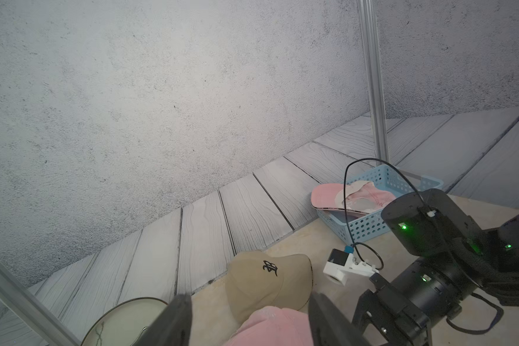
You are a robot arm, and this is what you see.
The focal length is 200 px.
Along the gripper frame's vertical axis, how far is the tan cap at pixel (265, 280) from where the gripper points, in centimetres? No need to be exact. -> down by 31 cm
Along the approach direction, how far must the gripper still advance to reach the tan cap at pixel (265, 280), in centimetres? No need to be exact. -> about 26 cm
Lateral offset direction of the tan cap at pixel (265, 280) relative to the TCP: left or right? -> right
